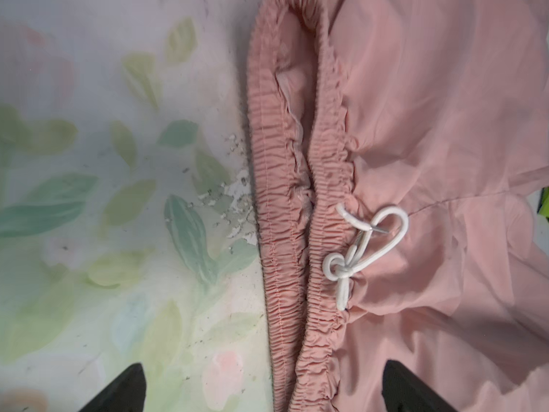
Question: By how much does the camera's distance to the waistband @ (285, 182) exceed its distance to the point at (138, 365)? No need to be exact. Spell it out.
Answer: ninety-two millimetres

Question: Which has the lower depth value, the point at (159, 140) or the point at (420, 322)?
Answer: the point at (159, 140)

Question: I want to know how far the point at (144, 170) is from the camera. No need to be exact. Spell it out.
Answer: one hundred fifty millimetres

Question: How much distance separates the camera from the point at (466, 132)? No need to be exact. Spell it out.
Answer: two hundred sixty-seven millimetres

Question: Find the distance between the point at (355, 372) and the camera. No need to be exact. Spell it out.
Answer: two hundred millimetres

